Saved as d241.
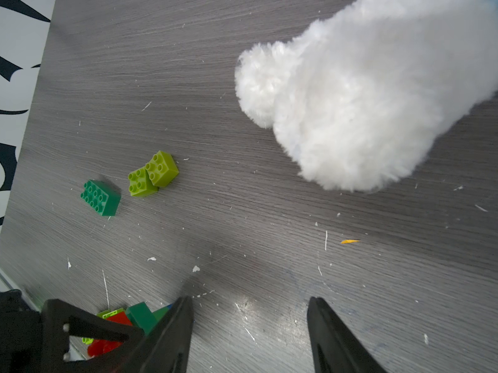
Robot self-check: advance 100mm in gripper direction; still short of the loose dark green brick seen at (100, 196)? yep
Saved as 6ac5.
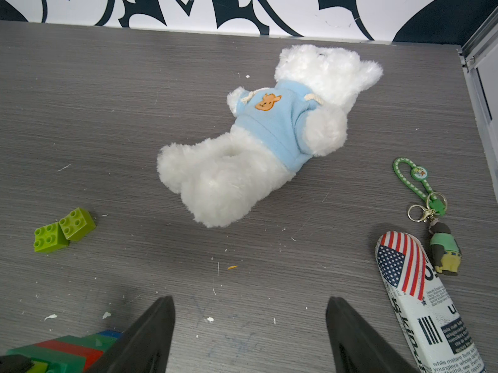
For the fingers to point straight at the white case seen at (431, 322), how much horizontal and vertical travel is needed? 189mm right, 133mm down
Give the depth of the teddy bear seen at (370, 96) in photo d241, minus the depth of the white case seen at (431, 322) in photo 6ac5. -160mm
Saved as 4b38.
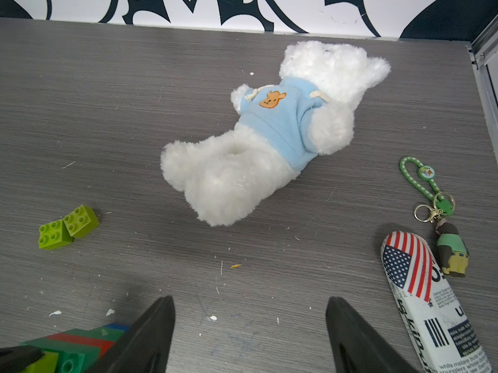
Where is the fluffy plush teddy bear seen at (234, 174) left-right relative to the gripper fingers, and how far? 19mm left
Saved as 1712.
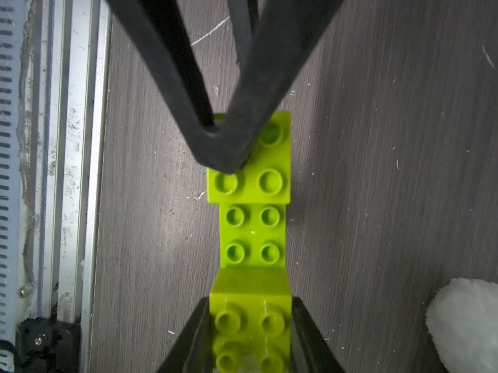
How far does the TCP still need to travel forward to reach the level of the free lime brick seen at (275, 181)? approximately 8mm
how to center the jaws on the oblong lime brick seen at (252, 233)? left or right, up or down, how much 1mm left, 28mm up
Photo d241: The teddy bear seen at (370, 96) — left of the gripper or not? nope
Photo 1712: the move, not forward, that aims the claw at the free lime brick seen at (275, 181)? 7mm right, 55mm up
